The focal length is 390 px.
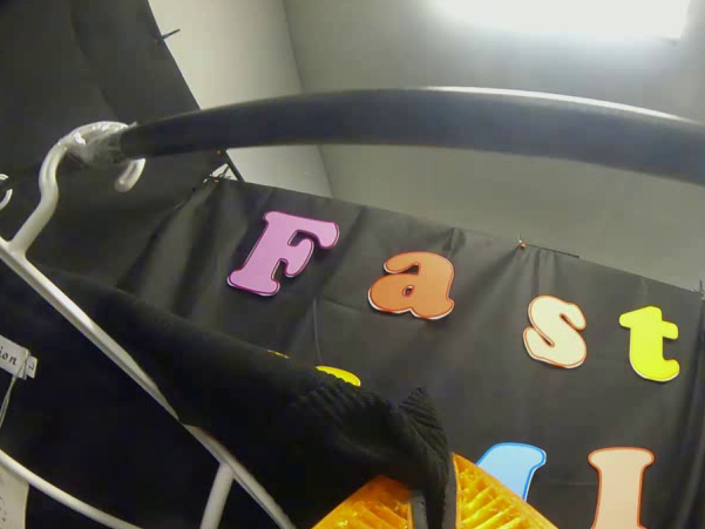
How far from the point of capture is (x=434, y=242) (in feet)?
3.591

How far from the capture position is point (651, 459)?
514 mm

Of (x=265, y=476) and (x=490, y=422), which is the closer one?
(x=265, y=476)

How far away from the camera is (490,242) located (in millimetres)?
1081

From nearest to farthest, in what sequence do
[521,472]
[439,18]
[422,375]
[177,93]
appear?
[521,472], [422,375], [177,93], [439,18]

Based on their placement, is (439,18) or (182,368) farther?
(439,18)

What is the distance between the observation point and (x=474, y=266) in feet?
3.294

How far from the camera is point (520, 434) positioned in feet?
2.104

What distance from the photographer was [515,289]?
3.043 feet

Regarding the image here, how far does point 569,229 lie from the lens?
7.832ft

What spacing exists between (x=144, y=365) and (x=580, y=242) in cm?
288.0

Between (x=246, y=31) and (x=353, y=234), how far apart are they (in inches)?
66.89

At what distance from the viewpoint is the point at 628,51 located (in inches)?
47.27

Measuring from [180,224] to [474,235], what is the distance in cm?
96.5

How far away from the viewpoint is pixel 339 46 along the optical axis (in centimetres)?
197.0

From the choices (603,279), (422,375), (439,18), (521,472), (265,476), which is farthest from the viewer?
(439,18)

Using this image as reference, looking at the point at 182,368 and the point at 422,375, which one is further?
the point at 422,375

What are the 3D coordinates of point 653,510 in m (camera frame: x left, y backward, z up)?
(-0.587, -0.424, -0.584)

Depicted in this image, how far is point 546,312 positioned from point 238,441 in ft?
2.913

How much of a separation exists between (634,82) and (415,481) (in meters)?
2.186

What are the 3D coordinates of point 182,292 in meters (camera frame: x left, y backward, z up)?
(0.498, -1.014, -0.080)

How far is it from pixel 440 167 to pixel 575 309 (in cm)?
184.6

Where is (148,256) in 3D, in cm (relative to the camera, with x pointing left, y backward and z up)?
(66.5, -109.1, 4.2)
